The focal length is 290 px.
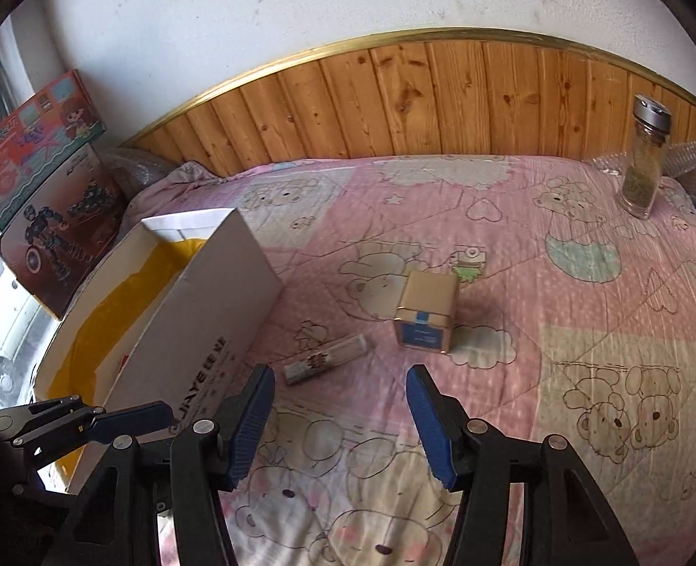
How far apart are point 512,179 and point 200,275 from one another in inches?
17.30

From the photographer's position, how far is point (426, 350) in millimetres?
245

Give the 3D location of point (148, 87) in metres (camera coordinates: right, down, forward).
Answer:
(-0.498, -0.506, 0.475)

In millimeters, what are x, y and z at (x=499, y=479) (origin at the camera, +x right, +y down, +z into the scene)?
(38, 47, 52)

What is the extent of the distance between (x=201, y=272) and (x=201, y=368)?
88 mm

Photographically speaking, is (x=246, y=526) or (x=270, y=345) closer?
(x=246, y=526)

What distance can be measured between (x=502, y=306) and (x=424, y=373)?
0.18 meters

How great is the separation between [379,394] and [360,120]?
0.46m

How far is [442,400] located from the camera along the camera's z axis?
0.09 m

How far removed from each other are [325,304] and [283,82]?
0.43 meters

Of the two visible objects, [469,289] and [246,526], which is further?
[469,289]

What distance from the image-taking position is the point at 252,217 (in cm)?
48.7

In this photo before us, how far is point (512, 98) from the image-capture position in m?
0.35

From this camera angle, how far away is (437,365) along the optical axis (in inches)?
9.22

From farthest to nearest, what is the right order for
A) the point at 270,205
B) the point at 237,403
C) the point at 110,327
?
the point at 270,205 > the point at 110,327 > the point at 237,403

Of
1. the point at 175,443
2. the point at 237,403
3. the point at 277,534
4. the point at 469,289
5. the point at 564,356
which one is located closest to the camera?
the point at 175,443

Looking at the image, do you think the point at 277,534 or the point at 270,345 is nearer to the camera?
the point at 277,534

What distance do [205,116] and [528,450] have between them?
2.454 feet

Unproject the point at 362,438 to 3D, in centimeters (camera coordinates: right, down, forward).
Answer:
(1.3, 12.4, 20.7)

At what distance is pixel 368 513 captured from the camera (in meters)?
0.16

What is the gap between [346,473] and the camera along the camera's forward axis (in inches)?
7.51

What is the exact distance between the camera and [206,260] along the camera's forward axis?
0.758 ft

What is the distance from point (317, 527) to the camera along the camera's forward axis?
163mm
